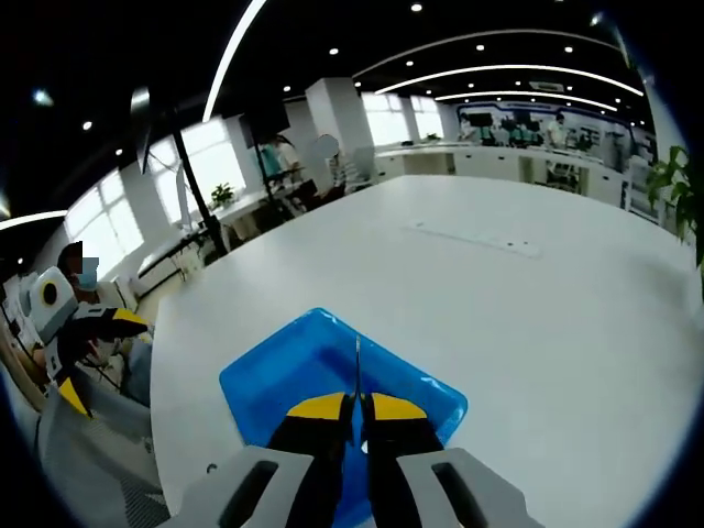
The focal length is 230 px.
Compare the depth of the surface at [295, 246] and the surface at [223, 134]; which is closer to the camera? surface at [295, 246]
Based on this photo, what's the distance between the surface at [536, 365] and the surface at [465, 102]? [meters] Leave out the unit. 7.411
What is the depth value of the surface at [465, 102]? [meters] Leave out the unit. 4.560
